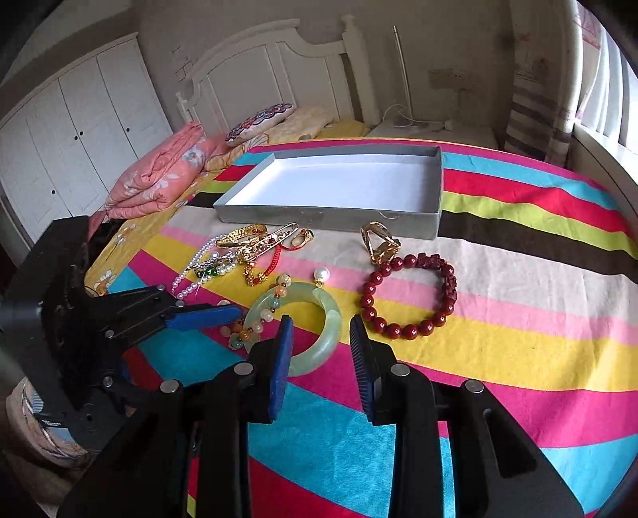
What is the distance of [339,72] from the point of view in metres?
0.899

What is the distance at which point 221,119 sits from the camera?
1433 mm

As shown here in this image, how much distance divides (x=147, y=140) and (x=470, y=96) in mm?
2445

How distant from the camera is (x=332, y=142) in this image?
470 millimetres

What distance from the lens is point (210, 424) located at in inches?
2.06

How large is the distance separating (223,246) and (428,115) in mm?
1078

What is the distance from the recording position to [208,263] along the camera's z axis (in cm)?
25.6

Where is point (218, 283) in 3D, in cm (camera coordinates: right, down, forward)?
(-11.3, 2.3, 25.5)

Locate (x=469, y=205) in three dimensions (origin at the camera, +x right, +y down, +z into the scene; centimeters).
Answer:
(17.2, -6.7, 24.2)

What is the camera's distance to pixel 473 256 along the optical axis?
0.639 feet

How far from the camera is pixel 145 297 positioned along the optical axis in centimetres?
15.6

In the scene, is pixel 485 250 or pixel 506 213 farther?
pixel 506 213

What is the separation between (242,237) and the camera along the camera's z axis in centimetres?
29.8

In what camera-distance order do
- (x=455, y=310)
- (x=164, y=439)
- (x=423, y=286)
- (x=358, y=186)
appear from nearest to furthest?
(x=164, y=439) < (x=455, y=310) < (x=423, y=286) < (x=358, y=186)

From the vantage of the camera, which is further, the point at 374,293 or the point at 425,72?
the point at 425,72

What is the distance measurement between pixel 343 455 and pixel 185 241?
35.5 cm

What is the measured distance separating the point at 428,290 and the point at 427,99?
1066mm
